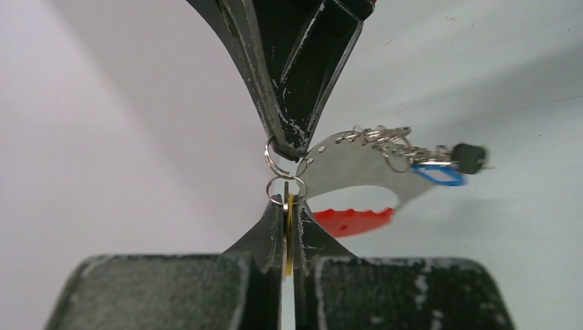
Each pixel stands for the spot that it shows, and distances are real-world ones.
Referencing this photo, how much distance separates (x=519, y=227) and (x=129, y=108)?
25.27 inches

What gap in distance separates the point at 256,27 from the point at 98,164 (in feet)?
1.765

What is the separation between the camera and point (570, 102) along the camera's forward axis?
0.954ft

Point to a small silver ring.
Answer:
[287,188]

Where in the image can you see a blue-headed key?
(440,175)

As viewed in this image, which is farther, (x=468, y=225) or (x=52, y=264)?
(x=52, y=264)

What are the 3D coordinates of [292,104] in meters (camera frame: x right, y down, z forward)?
(-0.001, -0.029, 0.141)

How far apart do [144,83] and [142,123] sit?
8.2 centimetres

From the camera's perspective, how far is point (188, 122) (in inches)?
25.04

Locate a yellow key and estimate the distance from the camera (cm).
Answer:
(289,220), 11.1 cm

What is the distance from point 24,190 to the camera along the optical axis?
19.11 inches

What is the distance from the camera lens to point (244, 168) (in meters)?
0.698

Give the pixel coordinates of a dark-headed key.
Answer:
[470, 158]

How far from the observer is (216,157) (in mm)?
663

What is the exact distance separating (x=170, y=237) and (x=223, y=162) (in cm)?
19.2

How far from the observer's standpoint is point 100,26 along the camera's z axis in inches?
22.00

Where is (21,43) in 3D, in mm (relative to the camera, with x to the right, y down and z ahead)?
(-462, -207, 498)

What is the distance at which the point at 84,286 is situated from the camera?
3.3 cm

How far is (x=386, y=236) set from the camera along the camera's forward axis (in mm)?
427

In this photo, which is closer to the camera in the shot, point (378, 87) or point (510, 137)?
point (510, 137)

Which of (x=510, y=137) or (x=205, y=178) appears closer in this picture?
(x=510, y=137)
